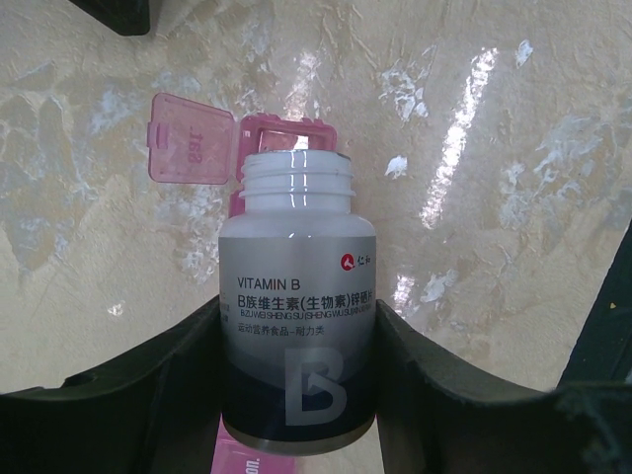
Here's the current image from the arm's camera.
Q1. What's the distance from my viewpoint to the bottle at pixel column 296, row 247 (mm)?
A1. 105

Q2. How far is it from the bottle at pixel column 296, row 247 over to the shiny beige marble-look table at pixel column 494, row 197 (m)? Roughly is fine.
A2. 0.11

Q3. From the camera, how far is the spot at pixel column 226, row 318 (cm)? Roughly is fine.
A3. 12

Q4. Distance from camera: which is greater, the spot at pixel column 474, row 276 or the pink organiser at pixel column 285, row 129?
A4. spot at pixel column 474, row 276

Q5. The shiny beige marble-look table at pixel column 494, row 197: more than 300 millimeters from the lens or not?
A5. nope

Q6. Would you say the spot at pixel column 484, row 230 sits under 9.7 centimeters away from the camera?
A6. nope

